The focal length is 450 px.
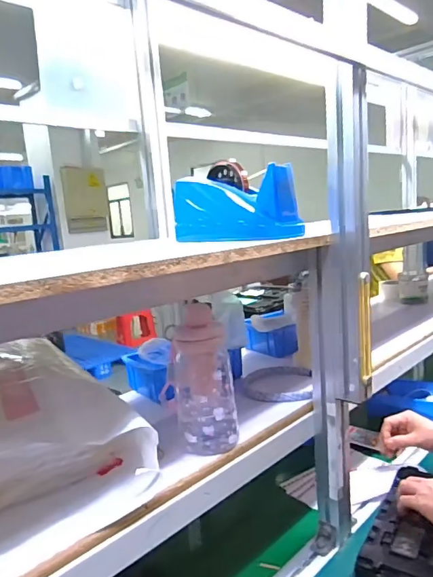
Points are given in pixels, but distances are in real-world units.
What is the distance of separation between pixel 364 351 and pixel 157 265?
35.4 cm

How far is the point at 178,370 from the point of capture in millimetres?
584

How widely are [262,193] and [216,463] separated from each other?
1.175 ft

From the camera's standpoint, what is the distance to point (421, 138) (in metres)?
1.805

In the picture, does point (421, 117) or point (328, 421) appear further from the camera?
point (421, 117)

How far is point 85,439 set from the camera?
47.9 cm

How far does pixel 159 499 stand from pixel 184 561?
41.4 centimetres

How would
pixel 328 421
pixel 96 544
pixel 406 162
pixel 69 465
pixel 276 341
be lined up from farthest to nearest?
pixel 406 162
pixel 276 341
pixel 328 421
pixel 69 465
pixel 96 544

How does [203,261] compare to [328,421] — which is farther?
[328,421]

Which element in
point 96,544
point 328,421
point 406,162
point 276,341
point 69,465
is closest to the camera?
point 96,544

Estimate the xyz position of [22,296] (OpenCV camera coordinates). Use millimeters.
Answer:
(-149, 7, 344)

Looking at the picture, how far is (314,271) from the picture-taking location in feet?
2.179

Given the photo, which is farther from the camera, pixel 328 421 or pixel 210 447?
pixel 328 421

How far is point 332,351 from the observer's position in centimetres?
66.3

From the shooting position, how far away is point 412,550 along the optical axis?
660 millimetres

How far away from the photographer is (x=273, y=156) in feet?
5.489

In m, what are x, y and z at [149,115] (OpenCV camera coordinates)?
(-0.128, -0.333, 0.862)

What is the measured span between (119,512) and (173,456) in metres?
0.128

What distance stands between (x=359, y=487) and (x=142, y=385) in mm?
447

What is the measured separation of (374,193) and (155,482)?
4.916 ft

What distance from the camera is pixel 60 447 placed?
465 mm

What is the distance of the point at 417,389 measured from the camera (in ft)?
3.763

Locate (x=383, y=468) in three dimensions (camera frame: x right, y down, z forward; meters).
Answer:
(0.322, 0.348, 0.867)
